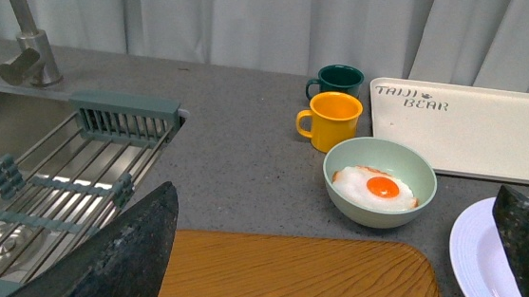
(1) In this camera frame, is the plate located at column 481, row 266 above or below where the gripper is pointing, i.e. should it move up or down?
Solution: down
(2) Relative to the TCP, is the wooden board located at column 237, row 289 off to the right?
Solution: no
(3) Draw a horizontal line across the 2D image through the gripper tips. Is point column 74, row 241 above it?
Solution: no
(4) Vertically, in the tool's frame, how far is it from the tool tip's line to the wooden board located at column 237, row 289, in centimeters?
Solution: down: 24.7 centimeters
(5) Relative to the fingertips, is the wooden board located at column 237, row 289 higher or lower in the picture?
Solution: lower
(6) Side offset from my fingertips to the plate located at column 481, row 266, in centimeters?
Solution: right: 17.7 centimeters
